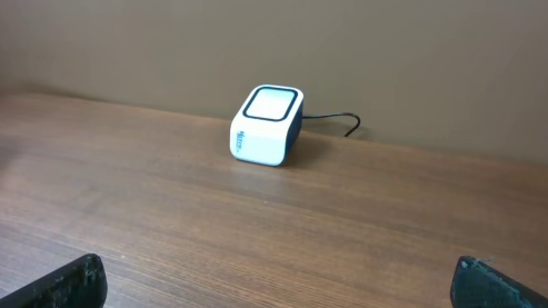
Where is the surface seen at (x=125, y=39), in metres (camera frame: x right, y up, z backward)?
(-0.303, 0.233, -0.727)

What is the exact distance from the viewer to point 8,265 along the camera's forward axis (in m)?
0.361

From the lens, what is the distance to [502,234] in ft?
1.316

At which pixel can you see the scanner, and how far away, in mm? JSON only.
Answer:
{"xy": [268, 125], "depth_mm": 526}

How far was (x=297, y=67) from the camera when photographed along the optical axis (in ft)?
2.050

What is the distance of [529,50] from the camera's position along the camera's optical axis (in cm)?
49.4

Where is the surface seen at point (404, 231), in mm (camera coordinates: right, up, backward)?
(146, -87, -406)

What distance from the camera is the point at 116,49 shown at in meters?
0.745

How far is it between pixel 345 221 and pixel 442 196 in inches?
5.73

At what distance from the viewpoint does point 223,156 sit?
567 mm

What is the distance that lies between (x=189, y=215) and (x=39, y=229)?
166 millimetres

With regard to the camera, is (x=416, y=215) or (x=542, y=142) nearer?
(x=416, y=215)

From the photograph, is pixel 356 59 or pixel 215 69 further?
pixel 215 69

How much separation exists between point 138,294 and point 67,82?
683mm

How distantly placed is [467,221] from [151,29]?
0.628 metres

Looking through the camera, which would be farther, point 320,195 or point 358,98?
point 358,98

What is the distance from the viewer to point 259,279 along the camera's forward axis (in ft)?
1.132

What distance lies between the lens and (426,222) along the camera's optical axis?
0.420 meters
